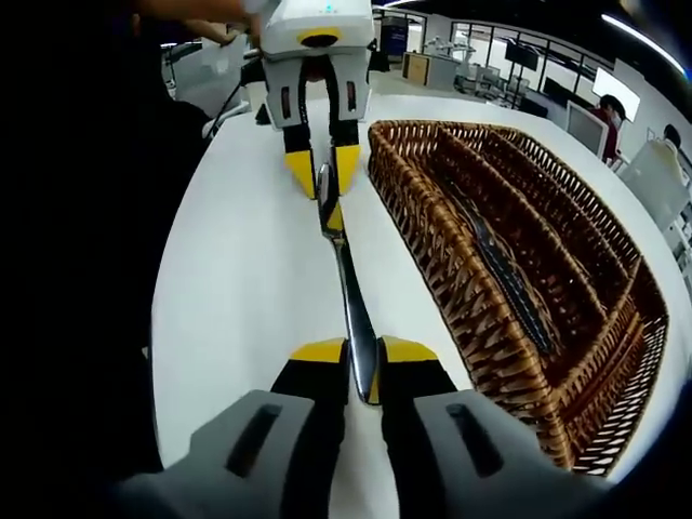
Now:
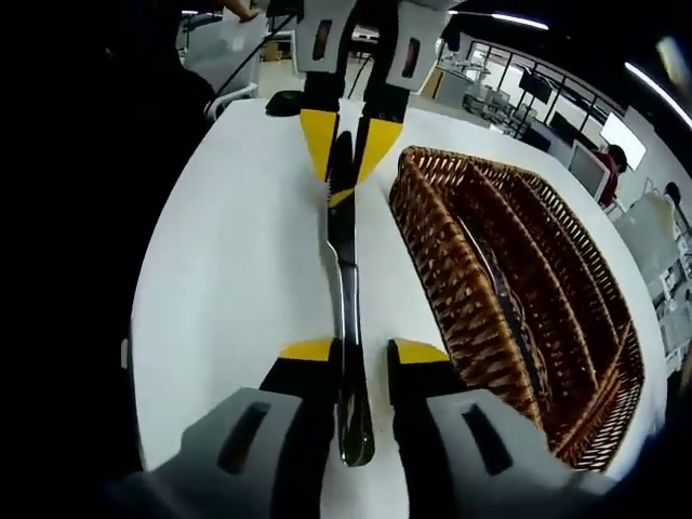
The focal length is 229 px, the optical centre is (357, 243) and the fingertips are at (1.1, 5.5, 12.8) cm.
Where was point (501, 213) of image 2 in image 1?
[476, 166]
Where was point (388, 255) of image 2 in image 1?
[375, 226]
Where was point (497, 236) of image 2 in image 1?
[474, 185]
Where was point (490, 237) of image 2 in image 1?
[468, 188]
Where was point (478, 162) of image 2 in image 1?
[448, 125]
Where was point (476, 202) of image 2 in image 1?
[452, 161]
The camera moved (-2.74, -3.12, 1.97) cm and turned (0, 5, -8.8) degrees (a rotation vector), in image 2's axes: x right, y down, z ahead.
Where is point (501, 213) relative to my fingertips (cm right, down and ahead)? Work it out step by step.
Same point in image 1: (476, 166)
Lens distortion: too large to triangulate
Depth ≈ 18.0 cm
Right of the camera ≈ 13.2 cm
Down from the camera ≈ -2.7 cm
From the fingertips = (right, down, depth) − fingertips = (13.2, -2.7, 18.0) − (1.1, 5.5, 12.8) = (12.1, -8.2, 5.2) cm
Between the fingers? no
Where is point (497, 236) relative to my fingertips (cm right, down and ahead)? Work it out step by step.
Same point in image 1: (474, 185)
Lens distortion: too large to triangulate
Depth ≈ 18.3 cm
Right of the camera ≈ 12.9 cm
Down from the camera ≈ -0.6 cm
From the fingertips = (right, down, depth) − fingertips = (12.9, -0.6, 18.3) − (1.1, 5.5, 12.8) = (11.8, -6.1, 5.5) cm
Between the fingers? no
